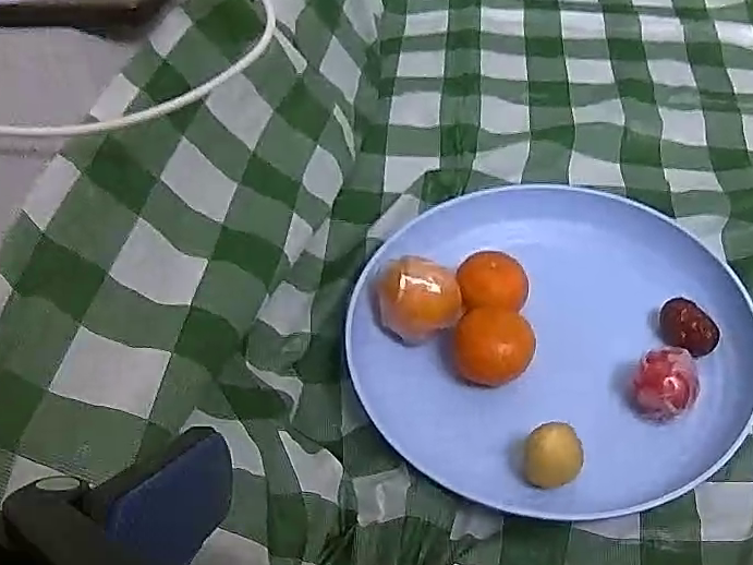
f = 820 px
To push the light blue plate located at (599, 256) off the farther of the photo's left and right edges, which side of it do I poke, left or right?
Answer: Right.
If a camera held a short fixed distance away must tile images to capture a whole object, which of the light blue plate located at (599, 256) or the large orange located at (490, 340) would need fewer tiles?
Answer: The large orange.
